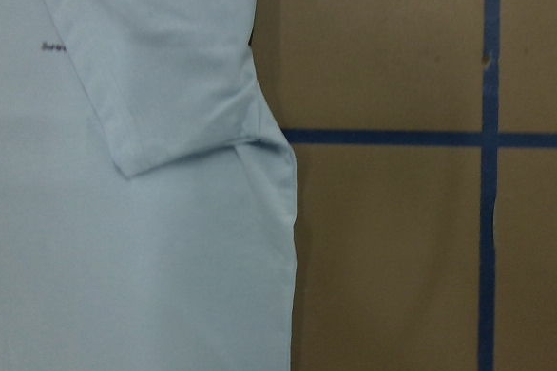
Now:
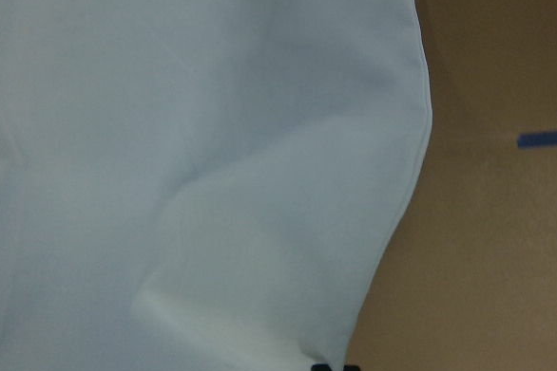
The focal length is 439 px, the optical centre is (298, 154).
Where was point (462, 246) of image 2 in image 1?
out of view
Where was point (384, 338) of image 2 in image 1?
out of view
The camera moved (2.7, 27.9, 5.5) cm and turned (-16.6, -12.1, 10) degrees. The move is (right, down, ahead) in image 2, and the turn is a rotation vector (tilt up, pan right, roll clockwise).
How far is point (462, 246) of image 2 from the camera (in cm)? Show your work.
In image 1: out of view, so can't triangulate
Depth ≈ 31.3 cm
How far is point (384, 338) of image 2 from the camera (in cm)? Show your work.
In image 1: out of view, so can't triangulate
Depth ≈ 33.8 cm
